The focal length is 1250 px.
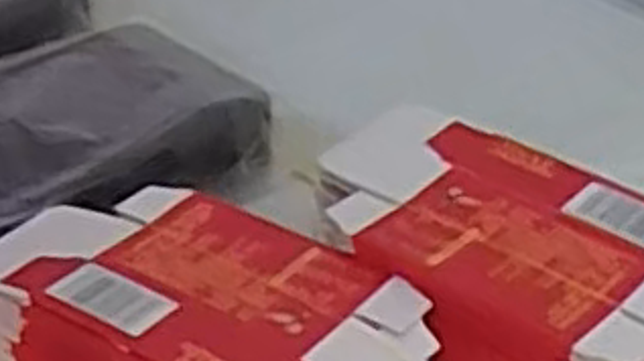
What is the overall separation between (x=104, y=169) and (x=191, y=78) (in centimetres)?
9.6

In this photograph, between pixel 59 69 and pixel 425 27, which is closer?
pixel 59 69

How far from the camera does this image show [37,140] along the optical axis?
1.833 feet

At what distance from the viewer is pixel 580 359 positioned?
453mm

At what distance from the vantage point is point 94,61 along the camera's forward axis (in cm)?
62.8

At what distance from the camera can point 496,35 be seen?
75.7 cm

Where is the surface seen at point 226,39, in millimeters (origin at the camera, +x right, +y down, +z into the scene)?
(-58, -85, 752)

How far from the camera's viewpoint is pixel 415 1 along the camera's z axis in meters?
0.780

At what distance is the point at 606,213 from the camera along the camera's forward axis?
20.34 inches

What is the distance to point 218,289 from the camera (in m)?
0.470

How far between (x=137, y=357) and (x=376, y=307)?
0.308 ft

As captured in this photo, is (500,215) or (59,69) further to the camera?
(59,69)

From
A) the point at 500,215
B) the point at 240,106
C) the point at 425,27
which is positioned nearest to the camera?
the point at 500,215

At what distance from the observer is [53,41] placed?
2.115 ft

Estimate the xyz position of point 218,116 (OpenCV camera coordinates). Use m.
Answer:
(-0.048, -0.030, 0.582)

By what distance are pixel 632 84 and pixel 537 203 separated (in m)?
0.231

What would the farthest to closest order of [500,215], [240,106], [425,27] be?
[425,27]
[240,106]
[500,215]

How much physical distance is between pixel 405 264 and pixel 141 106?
172 millimetres

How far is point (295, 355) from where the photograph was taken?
1.455 feet

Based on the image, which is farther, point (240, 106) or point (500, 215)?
point (240, 106)

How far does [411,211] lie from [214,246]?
82 mm

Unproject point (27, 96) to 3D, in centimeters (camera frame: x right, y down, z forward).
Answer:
(-14.0, -4.0, 58.6)

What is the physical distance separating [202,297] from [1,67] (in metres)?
0.213
